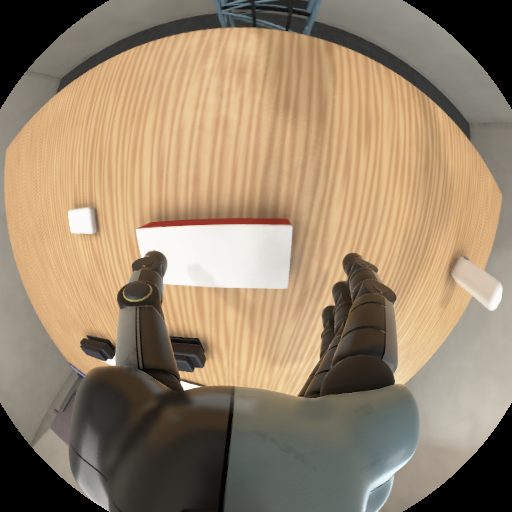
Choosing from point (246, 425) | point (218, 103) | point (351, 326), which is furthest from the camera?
point (218, 103)

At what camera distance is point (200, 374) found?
0.423m

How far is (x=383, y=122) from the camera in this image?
0.577ft

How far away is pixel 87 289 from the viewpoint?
327 millimetres

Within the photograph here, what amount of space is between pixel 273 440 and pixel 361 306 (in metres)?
0.072

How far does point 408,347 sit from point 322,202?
0.587 meters

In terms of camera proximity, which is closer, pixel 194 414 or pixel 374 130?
pixel 194 414

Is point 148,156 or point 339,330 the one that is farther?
point 148,156

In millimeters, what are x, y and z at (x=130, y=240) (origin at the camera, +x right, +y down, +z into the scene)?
(-230, -28, 269)

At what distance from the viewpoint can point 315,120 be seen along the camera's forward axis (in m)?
0.190

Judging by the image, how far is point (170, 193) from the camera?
23.8 centimetres

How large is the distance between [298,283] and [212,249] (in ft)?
0.504

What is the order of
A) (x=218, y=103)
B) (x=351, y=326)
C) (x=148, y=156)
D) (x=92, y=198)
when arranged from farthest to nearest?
(x=92, y=198), (x=148, y=156), (x=218, y=103), (x=351, y=326)

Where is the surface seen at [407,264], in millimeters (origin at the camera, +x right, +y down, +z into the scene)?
(309, 17, 270)

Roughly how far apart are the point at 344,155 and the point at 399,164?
112 millimetres

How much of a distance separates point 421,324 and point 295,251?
49.6cm

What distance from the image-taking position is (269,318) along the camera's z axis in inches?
12.65

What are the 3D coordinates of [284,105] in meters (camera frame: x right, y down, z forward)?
(0.040, -0.210, 0.184)

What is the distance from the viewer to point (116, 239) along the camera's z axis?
0.269 m

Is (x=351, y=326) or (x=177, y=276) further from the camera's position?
(x=177, y=276)

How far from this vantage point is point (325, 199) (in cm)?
23.5

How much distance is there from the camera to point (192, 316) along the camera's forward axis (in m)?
0.328

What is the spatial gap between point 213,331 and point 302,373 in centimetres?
27.9
